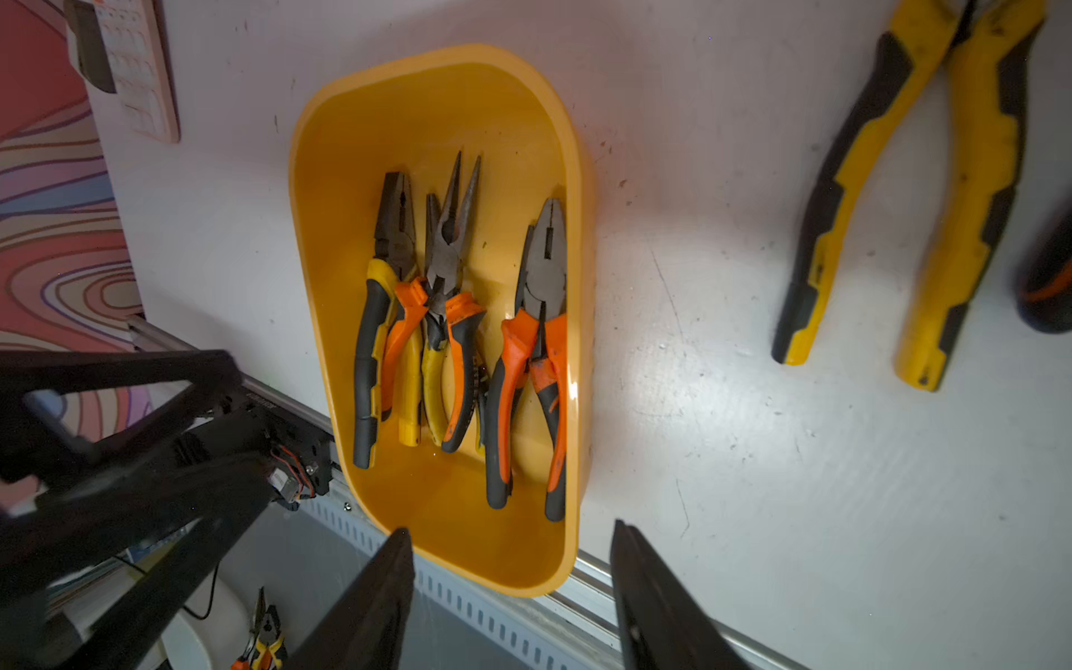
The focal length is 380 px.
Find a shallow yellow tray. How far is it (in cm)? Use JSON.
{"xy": [396, 117], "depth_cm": 19.9}
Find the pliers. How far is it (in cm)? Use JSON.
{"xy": [534, 333], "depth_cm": 20.2}
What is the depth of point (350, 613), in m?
0.07
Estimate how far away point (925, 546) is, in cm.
16.9
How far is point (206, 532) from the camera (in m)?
0.12
